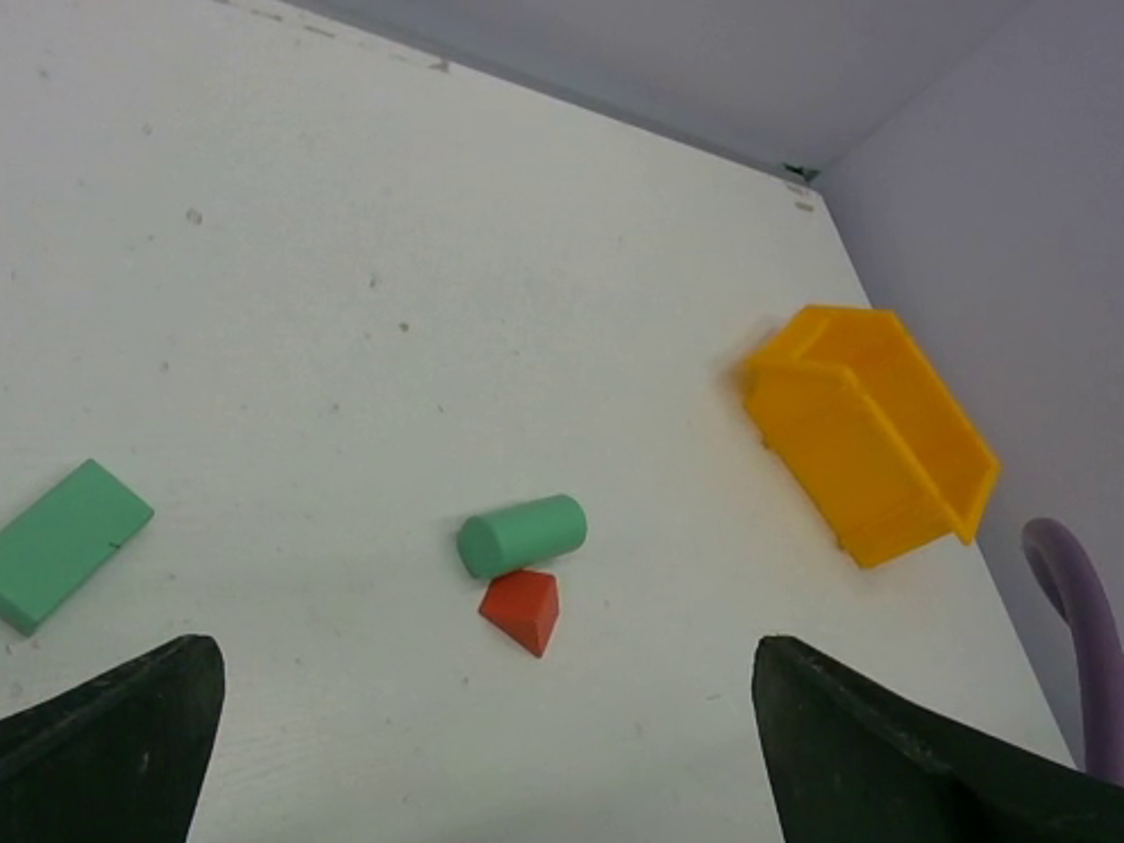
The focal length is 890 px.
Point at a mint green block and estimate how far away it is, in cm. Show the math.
Position in the image: (37, 562)
Endpoints: (23, 512), (85, 578)
Span in pixels = sqrt((85 - 23)^2 + (578 - 512)^2) = 91 px
Physical span ≈ 2.9 cm
Depth = focal length * physical span / span in pixels = 890 * 2.9 / 91 = 28.4 cm
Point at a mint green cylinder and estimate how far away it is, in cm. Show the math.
Position in the image: (521, 535)
Endpoints: (459, 553), (584, 520)
Span in pixels = sqrt((584 - 459)^2 + (553 - 520)^2) = 129 px
Physical span ≈ 6.4 cm
Depth = focal length * physical span / span in pixels = 890 * 6.4 / 129 = 44.2 cm
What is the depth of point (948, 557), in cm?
72.4
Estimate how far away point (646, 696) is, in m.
0.461
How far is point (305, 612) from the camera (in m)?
0.357
